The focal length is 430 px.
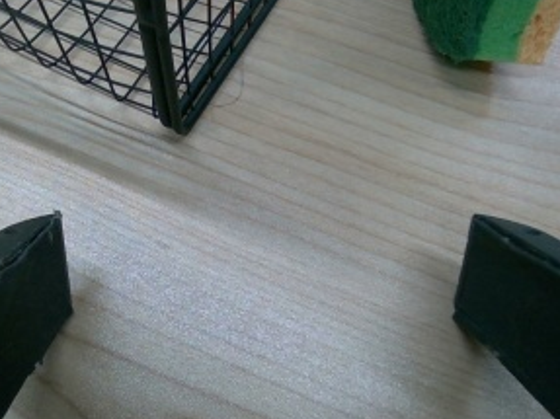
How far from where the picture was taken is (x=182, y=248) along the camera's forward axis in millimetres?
102

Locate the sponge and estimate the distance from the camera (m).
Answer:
(496,8), 0.114 m

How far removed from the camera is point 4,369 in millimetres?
60

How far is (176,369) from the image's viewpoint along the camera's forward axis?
0.294ft

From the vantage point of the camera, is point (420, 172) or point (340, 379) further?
point (420, 172)

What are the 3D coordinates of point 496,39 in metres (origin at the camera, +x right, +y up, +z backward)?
(0.057, 0.045, -0.120)

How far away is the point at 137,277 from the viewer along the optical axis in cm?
9.7

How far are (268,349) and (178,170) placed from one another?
51 millimetres

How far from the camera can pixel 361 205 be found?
0.368 feet

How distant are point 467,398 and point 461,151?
6.3 cm

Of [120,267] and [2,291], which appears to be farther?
[120,267]

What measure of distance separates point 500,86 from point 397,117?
1.39 inches

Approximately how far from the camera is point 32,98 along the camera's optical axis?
11.7 centimetres

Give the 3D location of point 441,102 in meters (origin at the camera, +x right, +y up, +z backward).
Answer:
(0.047, 0.032, -0.131)

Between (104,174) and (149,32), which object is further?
(104,174)

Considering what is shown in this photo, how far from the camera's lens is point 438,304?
10.3cm

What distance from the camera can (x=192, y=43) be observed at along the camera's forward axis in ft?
0.435

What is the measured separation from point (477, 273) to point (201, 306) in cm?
5.7
